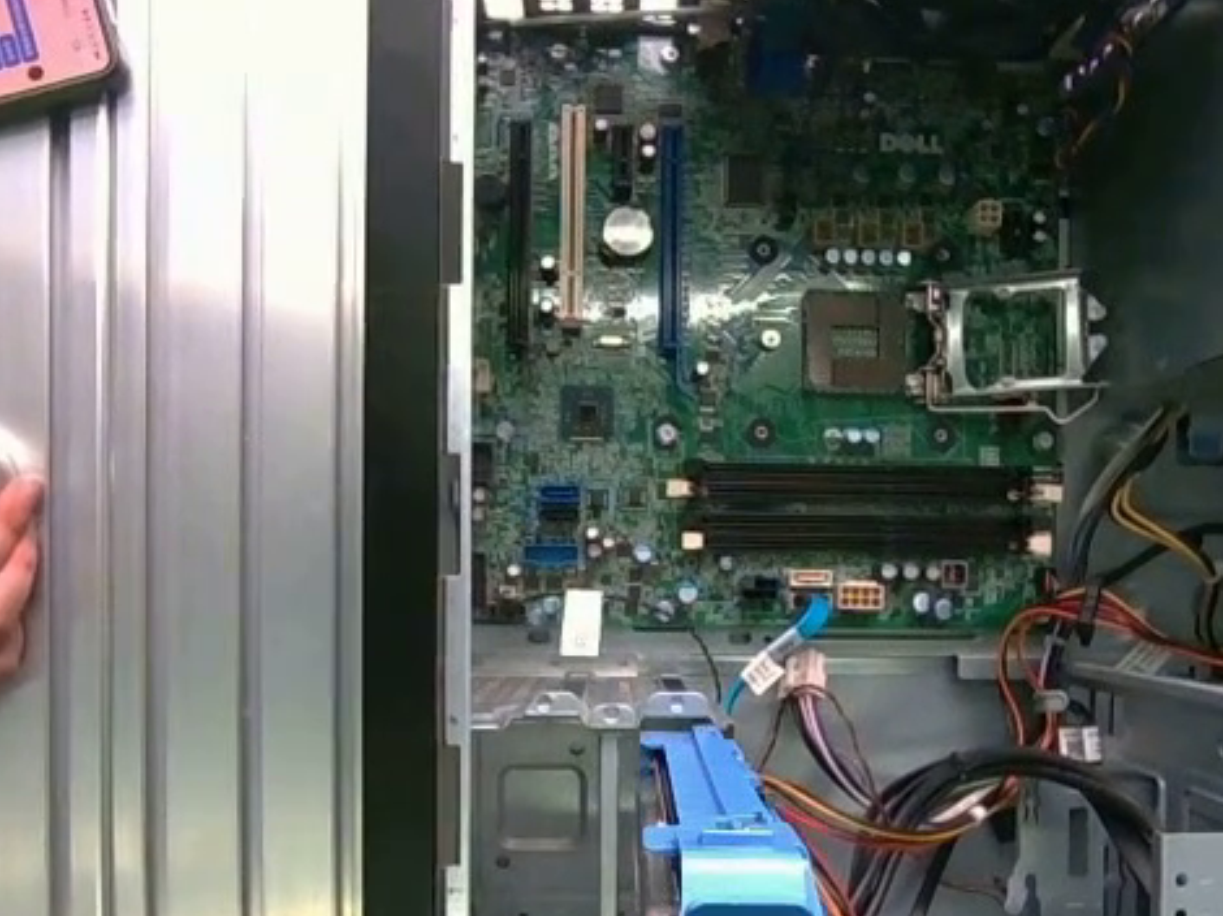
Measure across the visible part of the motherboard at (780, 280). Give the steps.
Physical size ≈ 22.7 cm
Endpoints: (774, 622), (784, 71)
Size in the image = √((784 − 774)² + (622 − 71)²) = 551 px
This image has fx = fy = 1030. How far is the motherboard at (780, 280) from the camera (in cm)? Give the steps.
Depth = focal length × physical size ÷ size in the image = 1030 × 22.7 ÷ 551 = 42.4 cm
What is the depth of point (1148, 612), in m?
0.439
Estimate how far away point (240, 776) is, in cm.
43.3
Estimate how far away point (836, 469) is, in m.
0.421
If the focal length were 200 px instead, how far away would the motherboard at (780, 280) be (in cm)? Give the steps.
Depth = focal length × physical size ÷ size in the image = 200 × 22.7 ÷ 551 = 8.2 cm
